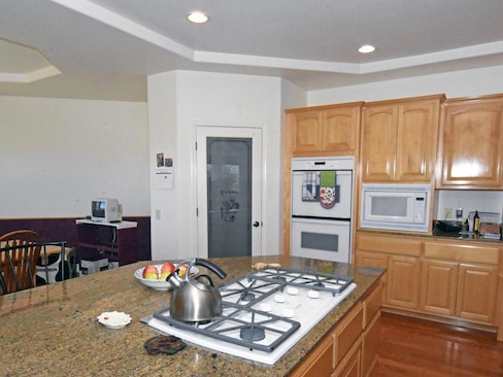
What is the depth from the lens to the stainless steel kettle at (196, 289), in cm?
120.7
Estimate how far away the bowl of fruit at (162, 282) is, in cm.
169.9
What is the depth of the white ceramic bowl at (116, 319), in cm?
127.3
